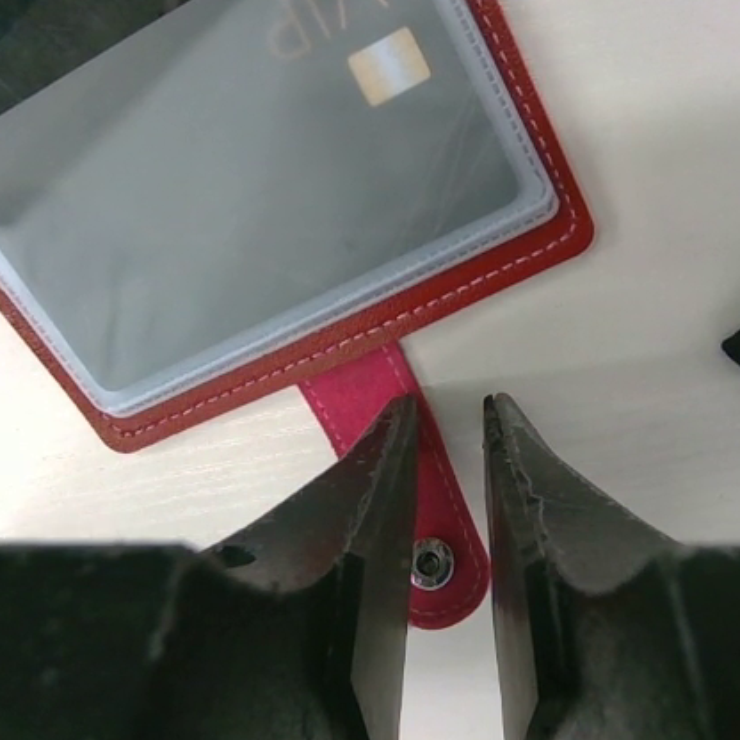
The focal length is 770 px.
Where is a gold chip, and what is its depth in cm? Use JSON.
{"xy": [390, 68], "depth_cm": 11.9}
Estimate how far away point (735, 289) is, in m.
0.142
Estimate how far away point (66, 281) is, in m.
0.131
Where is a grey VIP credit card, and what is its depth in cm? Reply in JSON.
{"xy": [274, 159], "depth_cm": 12.2}
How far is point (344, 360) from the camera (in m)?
0.142
